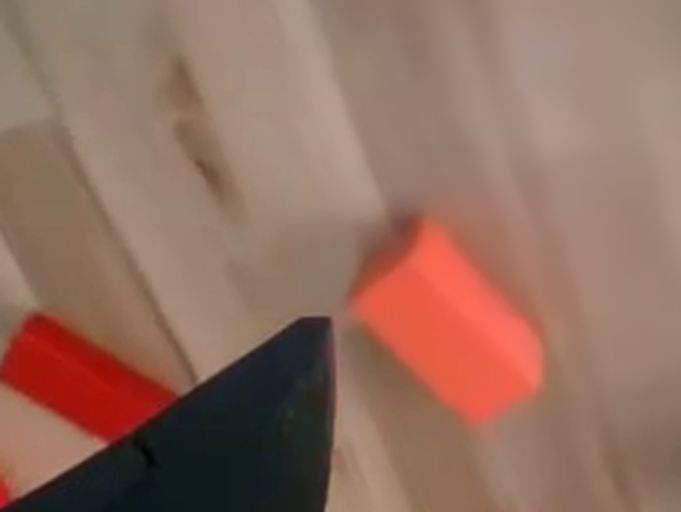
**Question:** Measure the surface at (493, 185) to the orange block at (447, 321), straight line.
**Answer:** roughly 1.9 in

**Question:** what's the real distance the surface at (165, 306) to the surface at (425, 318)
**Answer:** roughly 3.9 in

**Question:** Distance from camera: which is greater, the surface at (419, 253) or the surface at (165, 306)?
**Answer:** the surface at (165, 306)

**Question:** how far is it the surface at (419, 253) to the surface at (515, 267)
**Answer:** roughly 1.6 in

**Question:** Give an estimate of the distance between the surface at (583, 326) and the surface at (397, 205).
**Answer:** roughly 3.0 in

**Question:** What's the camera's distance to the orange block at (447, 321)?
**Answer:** roughly 11.1 in

